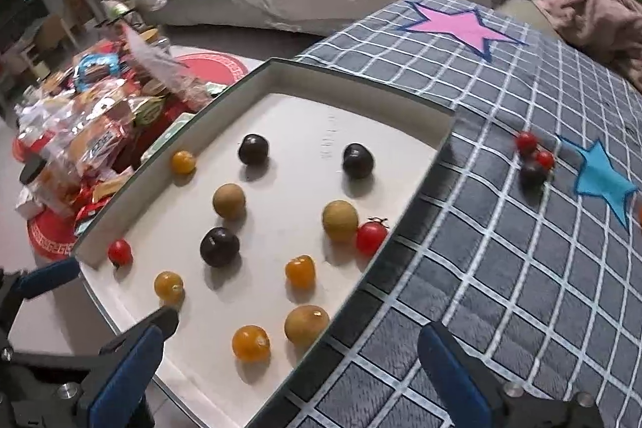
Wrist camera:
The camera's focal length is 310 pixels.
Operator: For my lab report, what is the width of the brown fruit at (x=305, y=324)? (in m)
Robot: I'd estimate 0.026 m.
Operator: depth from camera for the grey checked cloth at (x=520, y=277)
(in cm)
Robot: About 17.1 cm from the camera.
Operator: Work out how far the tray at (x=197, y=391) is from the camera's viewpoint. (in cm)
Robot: Estimated at 17.8 cm.
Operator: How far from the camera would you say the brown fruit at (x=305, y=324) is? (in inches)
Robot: The depth is 6.5 in.
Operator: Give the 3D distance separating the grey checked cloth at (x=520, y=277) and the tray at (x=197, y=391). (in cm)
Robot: That's roughly 23.8 cm.
